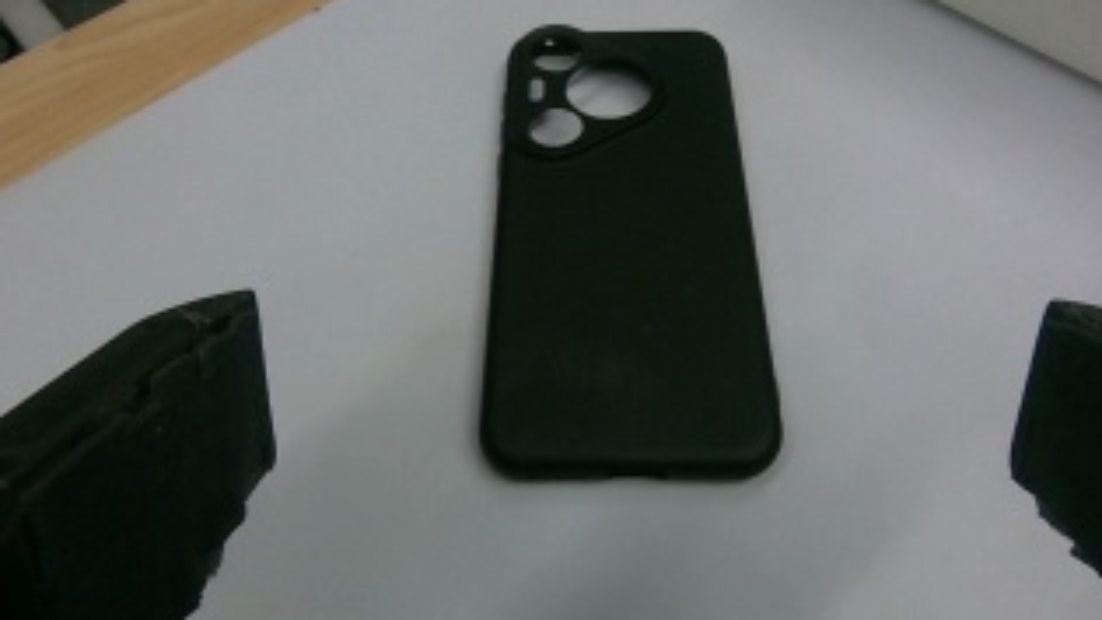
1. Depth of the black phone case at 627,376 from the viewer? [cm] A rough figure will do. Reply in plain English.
The distance between the lens and the black phone case at 627,376 is 20 centimetres.
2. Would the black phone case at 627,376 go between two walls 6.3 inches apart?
yes
